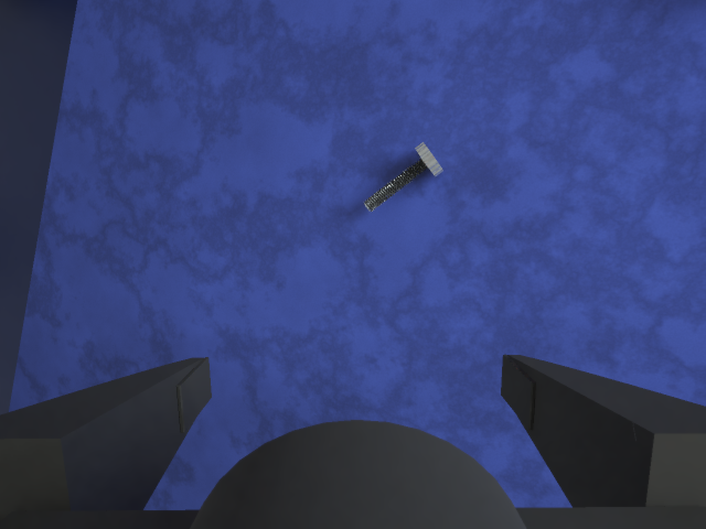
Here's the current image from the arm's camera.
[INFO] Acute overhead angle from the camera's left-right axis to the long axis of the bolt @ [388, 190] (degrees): 36 degrees
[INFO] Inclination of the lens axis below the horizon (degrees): 70 degrees
